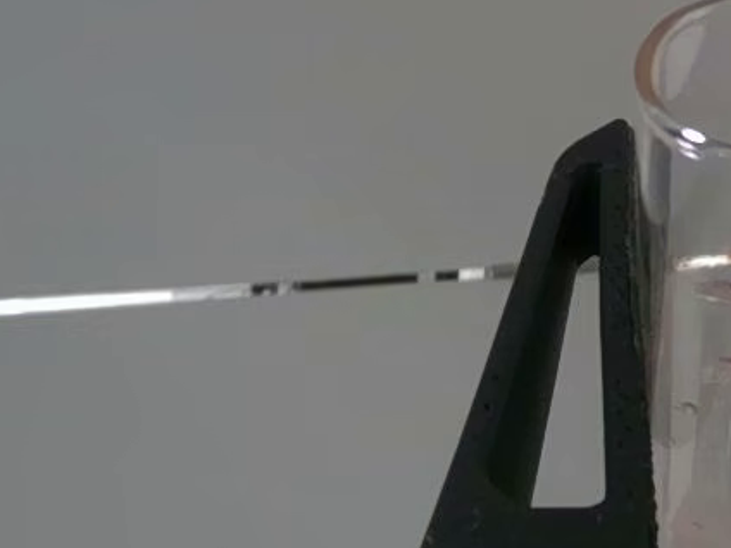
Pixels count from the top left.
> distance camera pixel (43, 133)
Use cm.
39.0 cm.
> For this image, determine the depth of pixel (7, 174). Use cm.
39.1 cm.
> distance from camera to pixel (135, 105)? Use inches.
15.4 in.
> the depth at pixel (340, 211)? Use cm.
39.8 cm.
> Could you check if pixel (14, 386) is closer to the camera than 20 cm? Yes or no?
No.
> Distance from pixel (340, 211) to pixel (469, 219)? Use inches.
1.8 in.
